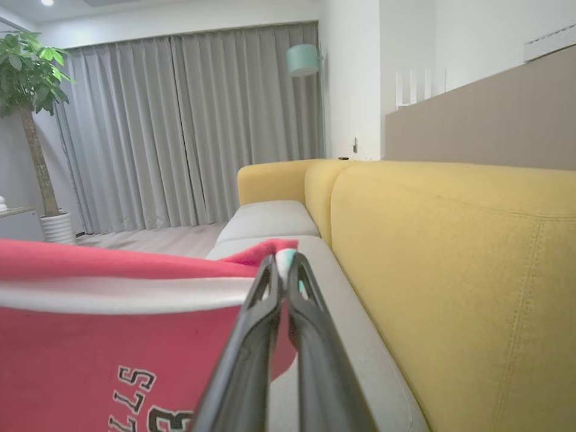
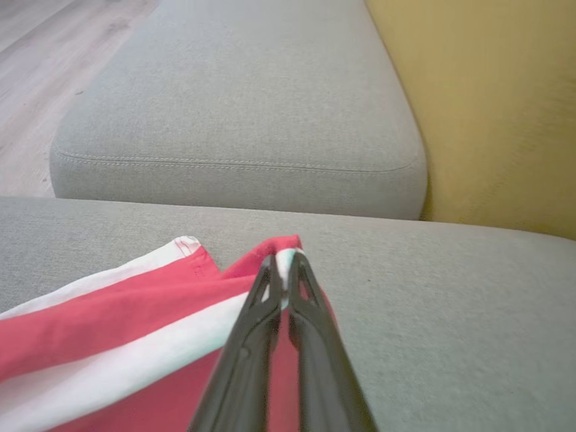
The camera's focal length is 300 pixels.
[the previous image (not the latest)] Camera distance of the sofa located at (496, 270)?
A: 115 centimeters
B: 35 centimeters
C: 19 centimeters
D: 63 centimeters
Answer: B
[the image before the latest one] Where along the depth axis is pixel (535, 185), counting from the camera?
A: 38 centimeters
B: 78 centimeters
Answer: A
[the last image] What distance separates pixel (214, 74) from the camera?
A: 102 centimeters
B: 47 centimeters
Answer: B
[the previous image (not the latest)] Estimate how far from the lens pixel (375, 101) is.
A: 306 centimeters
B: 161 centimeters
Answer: B
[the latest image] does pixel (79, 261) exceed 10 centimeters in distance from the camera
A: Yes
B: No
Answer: A
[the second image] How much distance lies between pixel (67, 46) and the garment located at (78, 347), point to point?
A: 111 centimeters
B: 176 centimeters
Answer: B
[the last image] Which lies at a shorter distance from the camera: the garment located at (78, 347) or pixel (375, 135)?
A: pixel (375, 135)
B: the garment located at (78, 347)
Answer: B
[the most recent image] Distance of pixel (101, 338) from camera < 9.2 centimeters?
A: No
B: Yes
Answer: A
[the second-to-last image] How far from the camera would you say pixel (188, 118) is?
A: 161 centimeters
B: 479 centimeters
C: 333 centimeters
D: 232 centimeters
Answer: C
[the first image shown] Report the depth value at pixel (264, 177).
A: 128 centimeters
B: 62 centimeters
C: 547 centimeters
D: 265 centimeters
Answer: D
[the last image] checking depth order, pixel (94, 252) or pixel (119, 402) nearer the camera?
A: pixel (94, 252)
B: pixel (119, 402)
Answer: B
